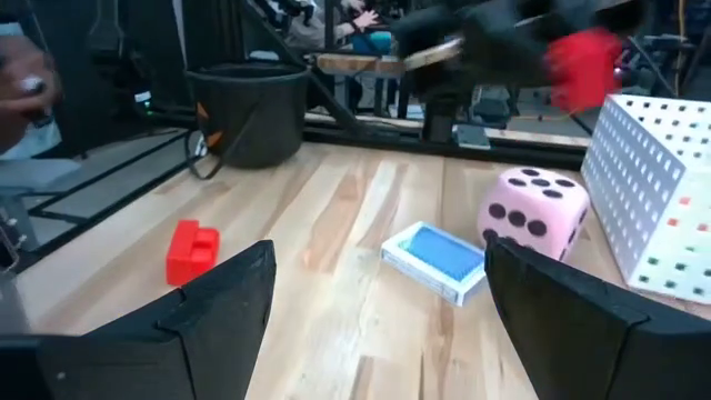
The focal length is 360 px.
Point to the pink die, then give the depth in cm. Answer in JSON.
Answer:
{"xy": [533, 217], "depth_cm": 31.9}

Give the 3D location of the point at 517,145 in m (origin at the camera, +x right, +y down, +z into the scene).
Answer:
(0.280, -0.091, 0.617)

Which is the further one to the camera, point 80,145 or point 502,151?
point 80,145

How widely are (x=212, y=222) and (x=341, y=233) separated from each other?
14.7 cm

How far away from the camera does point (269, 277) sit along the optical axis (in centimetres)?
10.0

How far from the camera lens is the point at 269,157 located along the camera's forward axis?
524mm

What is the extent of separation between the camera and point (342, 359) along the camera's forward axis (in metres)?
0.260

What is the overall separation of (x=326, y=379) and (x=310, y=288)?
9.1 centimetres

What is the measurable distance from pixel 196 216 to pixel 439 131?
1.276ft

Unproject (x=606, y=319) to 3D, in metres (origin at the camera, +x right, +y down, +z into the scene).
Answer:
(0.044, 0.021, 0.063)

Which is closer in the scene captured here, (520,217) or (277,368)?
(277,368)

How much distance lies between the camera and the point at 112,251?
0.360 m

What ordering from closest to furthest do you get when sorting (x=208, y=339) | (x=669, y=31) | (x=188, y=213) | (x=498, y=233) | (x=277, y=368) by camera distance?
(x=208, y=339) < (x=277, y=368) < (x=498, y=233) < (x=188, y=213) < (x=669, y=31)

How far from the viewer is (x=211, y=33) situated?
591 mm

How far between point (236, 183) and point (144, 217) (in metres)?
0.121

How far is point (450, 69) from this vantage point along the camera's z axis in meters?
0.273

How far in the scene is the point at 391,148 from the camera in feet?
2.037

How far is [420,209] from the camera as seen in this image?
45.1 centimetres
